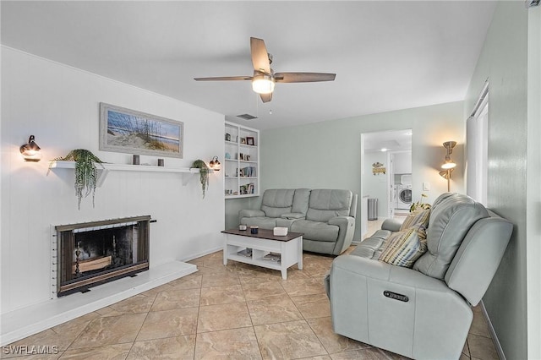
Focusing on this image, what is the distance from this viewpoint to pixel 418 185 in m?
4.51

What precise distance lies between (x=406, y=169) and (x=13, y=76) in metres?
10.5

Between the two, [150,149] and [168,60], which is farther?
[150,149]

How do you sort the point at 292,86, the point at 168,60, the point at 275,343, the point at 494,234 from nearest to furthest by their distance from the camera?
the point at 494,234 → the point at 275,343 → the point at 168,60 → the point at 292,86

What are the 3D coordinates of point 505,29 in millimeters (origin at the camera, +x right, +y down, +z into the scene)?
(1488, -954, 1660)

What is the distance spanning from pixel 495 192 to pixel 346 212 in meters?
2.83

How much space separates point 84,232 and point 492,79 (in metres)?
4.19

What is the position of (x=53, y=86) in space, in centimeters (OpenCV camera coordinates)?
(-228, -98, 276)

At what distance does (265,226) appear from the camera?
15.4 feet

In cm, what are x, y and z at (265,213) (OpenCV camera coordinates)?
(-10, 70, 554)

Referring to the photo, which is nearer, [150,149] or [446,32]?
[446,32]

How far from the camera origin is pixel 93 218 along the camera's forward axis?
3051mm

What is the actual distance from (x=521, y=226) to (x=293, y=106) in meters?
3.46

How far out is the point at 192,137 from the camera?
4.32 meters

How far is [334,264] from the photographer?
1.95 metres

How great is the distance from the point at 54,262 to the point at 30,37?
212 cm

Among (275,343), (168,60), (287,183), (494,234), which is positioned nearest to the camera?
(494,234)

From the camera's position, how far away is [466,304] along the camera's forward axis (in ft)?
5.03

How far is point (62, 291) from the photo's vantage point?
269 cm

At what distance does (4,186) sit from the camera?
2.41m

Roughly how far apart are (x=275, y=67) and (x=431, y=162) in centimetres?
321

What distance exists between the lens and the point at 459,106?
4137 mm

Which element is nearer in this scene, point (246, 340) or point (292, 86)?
point (246, 340)
